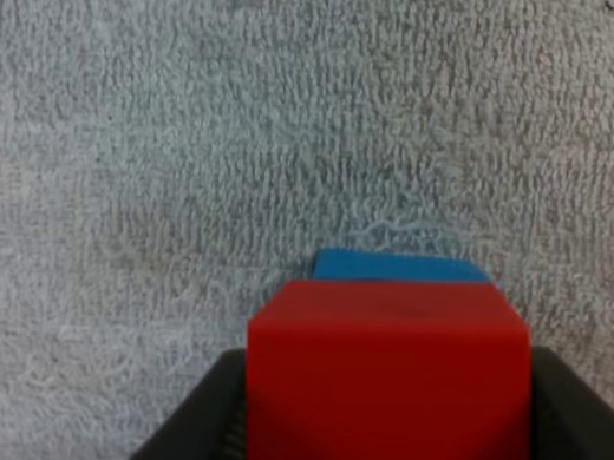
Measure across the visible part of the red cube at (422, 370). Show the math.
Real span ~ 3.7 cm
Edge pixels: (247, 370), (530, 370)
Span in pixels = 530 - 247 = 283 px
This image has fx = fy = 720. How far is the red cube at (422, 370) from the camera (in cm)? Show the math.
Distance from the camera = focal length * real span / span in pixels = 720 * 3.7 / 283 = 9.4 cm
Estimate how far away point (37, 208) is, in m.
0.182
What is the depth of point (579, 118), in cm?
17.9
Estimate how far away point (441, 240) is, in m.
0.183
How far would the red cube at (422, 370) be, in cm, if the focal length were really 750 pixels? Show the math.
Distance from the camera = focal length * real span / span in pixels = 750 * 3.7 / 283 = 9.8 cm
